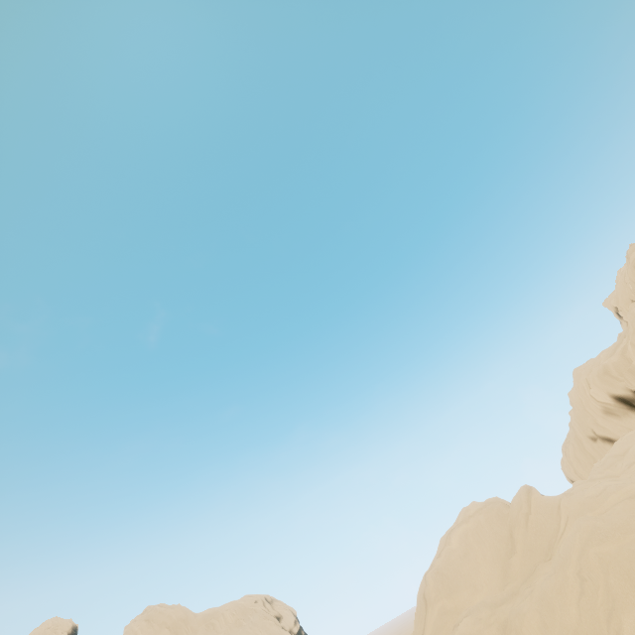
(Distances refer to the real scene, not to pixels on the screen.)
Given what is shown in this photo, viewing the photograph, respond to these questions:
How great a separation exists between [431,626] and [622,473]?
13.6 m

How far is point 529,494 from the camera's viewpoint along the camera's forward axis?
16234 mm

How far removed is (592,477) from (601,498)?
7.41 meters

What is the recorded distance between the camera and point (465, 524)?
1817cm

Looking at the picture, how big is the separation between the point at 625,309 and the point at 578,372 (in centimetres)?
1060

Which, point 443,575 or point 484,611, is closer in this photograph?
point 484,611

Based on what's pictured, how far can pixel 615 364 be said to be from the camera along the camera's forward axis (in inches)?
960

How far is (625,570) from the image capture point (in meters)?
10.2

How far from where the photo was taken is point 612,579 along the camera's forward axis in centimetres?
1038

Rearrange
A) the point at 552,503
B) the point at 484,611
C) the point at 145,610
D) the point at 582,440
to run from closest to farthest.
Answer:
the point at 484,611, the point at 552,503, the point at 582,440, the point at 145,610

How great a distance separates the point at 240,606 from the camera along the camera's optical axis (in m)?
61.8

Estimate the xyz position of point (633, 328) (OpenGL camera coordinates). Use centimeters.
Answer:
(2449, -88, -2461)

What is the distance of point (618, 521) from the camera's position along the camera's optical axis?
11562 mm

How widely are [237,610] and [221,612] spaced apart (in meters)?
3.04

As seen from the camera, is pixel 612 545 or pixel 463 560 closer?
pixel 612 545

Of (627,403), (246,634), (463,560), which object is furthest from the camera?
(246,634)

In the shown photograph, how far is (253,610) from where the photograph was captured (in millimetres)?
60344

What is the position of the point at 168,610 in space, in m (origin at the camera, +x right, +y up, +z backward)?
(-30.04, -58.98, -63.88)

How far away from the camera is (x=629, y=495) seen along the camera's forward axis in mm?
12703

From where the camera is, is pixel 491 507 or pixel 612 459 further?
pixel 612 459

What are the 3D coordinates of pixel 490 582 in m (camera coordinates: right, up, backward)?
(8.71, -13.36, -15.98)

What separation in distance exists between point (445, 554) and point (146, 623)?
251 feet

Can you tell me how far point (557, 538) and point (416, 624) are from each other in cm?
962
